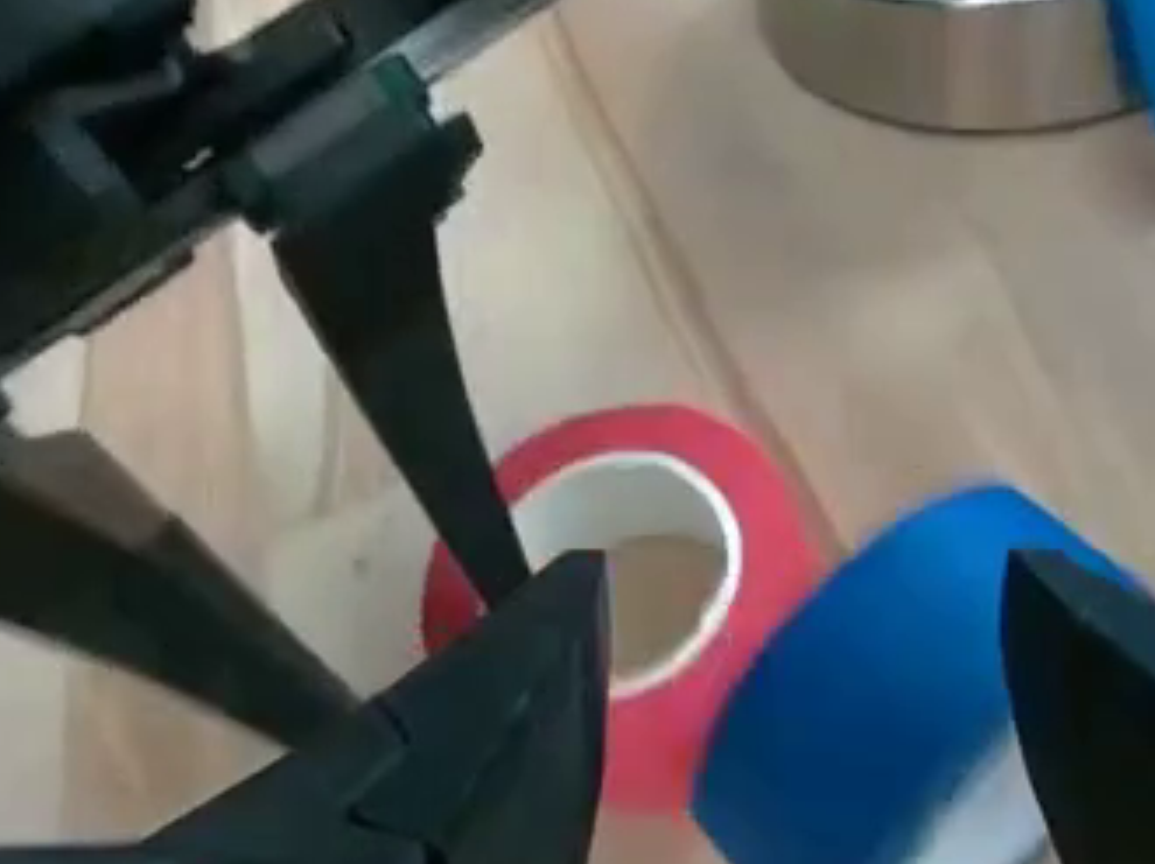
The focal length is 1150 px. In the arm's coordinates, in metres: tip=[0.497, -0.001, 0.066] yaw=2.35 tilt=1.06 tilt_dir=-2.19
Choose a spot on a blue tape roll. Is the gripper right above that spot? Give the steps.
Blue tape roll: pixel (873, 823)
Where the gripper would land: (863, 681)
Error right in the image ≈ -0.001 m
Error up in the image ≈ -0.013 m
Image right, in the arm's axes = (cos(yaw), sin(yaw)) = (cos(2.35), sin(2.35)) = (-0.703, 0.711)
Image up, in the arm's axes = (-sin(yaw), cos(yaw)) = (-0.711, -0.703)
Move = error right · image right + error up · image up = -0.001 · (-0.703, 0.711) + (-0.013) · (-0.711, -0.703) = (0.010, 0.008) m
Goal = tip + move = (0.497, -0.001) + (0.010, 0.008) = (0.507, 0.007) m
Distance to move = √(0.010² + 0.008²) = 0.013 m
Lined up (within 0.02 m)? 0.013 < 0.02, so yes
